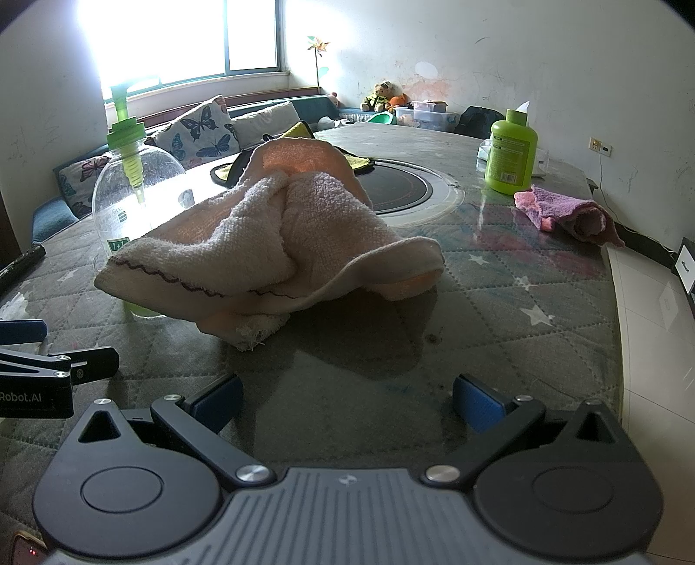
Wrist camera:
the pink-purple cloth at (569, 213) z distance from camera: 0.271m.
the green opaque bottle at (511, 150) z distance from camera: 0.354m.
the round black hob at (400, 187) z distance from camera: 0.411m.
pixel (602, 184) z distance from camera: 1.656m.
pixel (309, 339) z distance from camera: 0.187m.
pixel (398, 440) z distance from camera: 0.135m.
